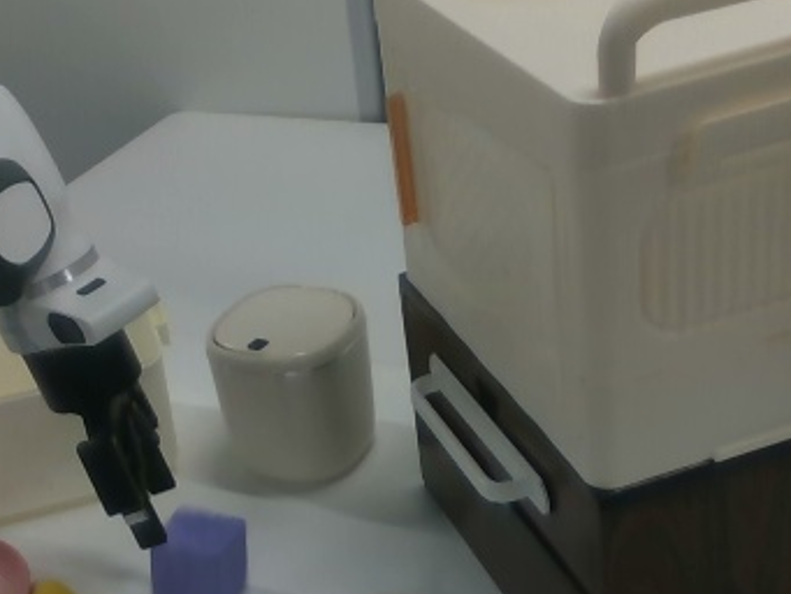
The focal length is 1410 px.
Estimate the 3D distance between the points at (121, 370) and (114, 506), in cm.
9.8
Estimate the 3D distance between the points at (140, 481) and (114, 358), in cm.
9.2
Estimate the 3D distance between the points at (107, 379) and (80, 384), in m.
0.020
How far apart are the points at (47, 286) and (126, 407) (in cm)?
13.1
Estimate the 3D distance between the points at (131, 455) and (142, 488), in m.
0.030
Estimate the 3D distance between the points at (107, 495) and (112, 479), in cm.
1.5
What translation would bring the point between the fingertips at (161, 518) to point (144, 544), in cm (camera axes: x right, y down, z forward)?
-0.5, 1.6, -5.2
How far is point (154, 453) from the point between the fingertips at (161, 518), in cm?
5.5
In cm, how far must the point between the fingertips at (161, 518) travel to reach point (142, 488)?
7.1
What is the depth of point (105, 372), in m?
1.003
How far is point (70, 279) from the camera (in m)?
0.970
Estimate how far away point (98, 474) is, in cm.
99.5
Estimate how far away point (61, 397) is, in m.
1.008
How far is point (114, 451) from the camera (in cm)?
98.9
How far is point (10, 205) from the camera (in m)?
0.888
